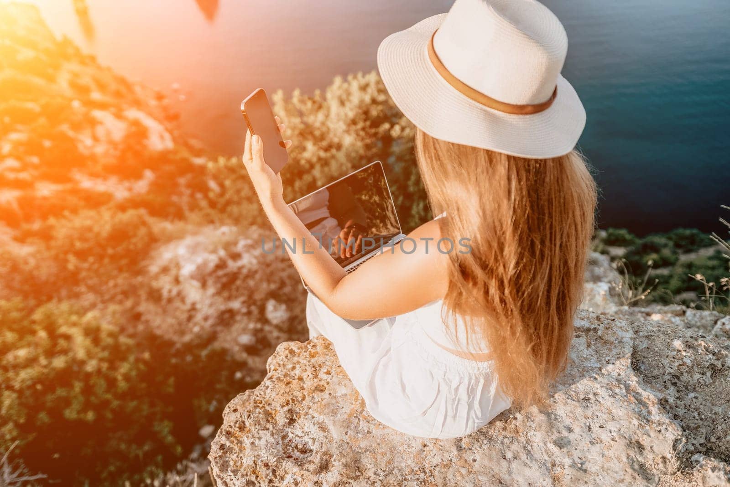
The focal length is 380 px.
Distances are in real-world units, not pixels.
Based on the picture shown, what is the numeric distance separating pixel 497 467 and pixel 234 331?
353 centimetres

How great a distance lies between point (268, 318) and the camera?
4465 millimetres

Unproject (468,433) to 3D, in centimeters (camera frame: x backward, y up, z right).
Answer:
(-139, -69, 37)

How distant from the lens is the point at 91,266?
4043 mm

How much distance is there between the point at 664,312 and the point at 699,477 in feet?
4.81

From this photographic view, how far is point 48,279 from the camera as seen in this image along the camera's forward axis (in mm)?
3869

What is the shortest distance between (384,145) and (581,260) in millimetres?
4039

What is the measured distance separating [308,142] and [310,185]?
55 centimetres

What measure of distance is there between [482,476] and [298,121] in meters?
4.34

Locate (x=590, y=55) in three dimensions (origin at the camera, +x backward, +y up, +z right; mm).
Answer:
(-4879, 2392, 2869)

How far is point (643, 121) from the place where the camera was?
16.5 ft

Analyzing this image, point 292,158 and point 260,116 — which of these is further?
point 292,158

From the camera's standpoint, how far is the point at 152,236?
14.5 feet

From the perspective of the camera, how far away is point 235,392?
4039 millimetres

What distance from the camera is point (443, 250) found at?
36.1 inches

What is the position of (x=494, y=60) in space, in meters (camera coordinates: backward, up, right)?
(-0.90, 0.43, 0.31)

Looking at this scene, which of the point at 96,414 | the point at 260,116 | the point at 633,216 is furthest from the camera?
the point at 633,216

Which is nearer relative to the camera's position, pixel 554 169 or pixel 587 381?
pixel 554 169

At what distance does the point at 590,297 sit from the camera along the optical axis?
2607 millimetres

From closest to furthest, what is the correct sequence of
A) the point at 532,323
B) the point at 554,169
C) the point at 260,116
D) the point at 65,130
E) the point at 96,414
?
the point at 554,169 → the point at 532,323 → the point at 260,116 → the point at 96,414 → the point at 65,130

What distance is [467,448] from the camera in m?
1.39

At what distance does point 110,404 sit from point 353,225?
123 inches
